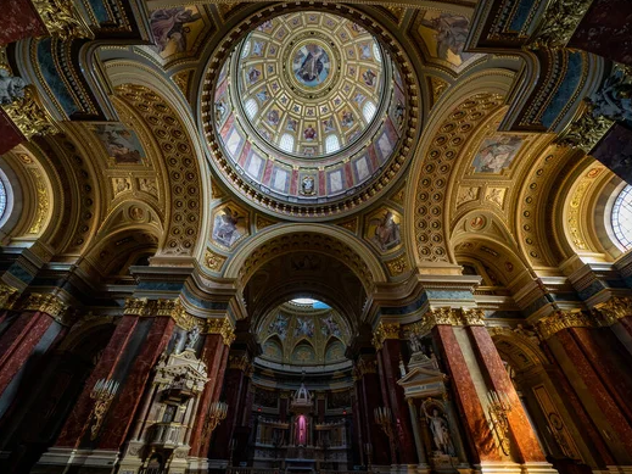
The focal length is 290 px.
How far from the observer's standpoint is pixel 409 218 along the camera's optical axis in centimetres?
1381

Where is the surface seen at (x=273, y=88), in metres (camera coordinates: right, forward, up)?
(-3.08, 20.67, 10.63)

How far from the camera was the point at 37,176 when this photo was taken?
12304 mm

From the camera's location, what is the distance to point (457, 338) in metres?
11.0

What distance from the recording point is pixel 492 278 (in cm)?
1542

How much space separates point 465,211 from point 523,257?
316cm

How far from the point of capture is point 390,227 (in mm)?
15083

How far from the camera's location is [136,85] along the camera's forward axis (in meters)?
10.1

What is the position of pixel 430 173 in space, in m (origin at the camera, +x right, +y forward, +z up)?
(5.22, 13.40, 2.91)

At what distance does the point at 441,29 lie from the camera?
9607mm

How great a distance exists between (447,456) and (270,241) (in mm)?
11691

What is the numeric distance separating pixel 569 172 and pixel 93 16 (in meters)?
16.9

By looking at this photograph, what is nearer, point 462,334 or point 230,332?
point 462,334

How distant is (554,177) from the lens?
43.4ft

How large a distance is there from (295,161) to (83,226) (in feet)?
40.0

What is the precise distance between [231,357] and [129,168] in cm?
1216

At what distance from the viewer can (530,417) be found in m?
12.5

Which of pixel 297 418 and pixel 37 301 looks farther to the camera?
pixel 297 418

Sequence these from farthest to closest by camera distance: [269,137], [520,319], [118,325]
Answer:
[269,137] > [520,319] > [118,325]

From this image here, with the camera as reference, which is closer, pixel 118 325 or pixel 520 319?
pixel 118 325

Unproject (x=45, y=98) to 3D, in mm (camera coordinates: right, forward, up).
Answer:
(-5548, 5808, 2848)

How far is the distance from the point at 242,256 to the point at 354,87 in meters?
14.1

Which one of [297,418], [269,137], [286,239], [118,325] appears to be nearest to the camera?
[118,325]
